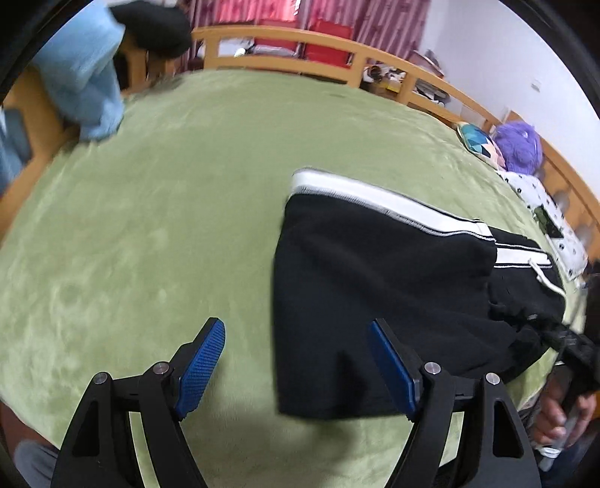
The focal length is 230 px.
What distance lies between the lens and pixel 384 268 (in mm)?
223

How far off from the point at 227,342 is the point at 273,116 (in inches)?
20.53

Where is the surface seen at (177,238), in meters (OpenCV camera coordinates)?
(-0.137, -0.027, 0.239)

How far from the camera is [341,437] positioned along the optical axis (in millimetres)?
146

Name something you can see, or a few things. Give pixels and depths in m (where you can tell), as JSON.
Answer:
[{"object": "green blanket", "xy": [149, 210], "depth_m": 0.257}, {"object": "light blue cloth", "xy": [86, 86]}, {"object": "dark garment", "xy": [153, 22]}, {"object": "purple plush", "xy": [519, 144]}]

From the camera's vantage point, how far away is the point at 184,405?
61mm

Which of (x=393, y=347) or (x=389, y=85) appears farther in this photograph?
(x=389, y=85)

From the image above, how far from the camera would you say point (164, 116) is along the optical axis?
44.8 cm

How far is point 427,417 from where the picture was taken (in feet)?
0.171

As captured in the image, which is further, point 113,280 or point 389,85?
point 389,85

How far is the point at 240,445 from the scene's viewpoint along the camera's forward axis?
0.436ft

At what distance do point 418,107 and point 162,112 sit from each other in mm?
1152

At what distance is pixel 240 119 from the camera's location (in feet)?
1.488

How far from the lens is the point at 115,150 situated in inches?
13.28

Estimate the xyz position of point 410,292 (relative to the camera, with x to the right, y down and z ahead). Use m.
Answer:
(0.117, 0.031, 0.217)

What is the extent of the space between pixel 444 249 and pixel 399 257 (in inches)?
2.57

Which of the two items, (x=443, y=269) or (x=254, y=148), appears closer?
(x=443, y=269)

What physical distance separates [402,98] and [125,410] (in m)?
1.291
